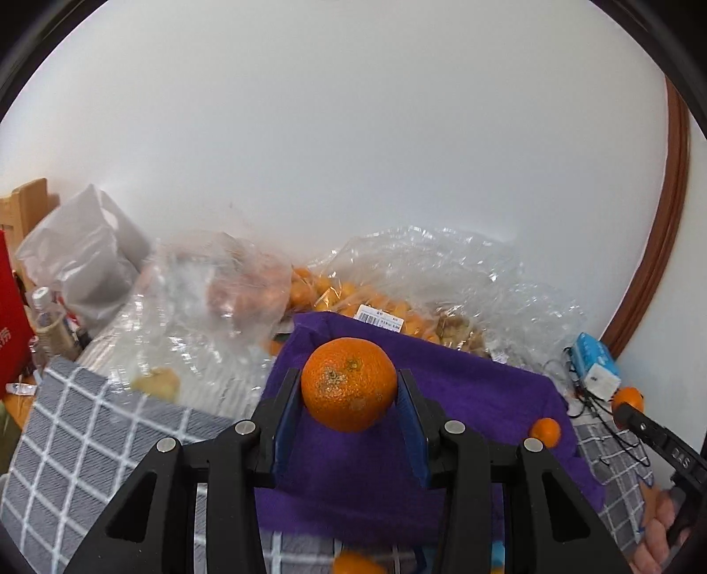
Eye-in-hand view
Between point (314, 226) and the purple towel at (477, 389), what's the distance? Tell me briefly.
The segment joining point (314, 226) and the purple towel at (477, 389) has a length of 314 mm.
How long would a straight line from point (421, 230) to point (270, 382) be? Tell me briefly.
Measured in 3D, the distance from point (421, 230) to point (270, 382) is 240 mm.
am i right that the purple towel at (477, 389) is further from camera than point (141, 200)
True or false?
False.
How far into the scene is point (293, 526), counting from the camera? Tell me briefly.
The camera is separated from point (293, 526) by 125 mm.
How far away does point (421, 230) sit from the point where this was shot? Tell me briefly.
In camera coordinates, point (421, 230) has a depth of 313 mm.
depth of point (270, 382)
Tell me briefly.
Point (270, 382) lies at roughly 204 mm from the camera.
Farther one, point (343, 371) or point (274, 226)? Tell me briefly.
Measured from the camera, the farther of point (343, 371) and point (274, 226) is point (274, 226).
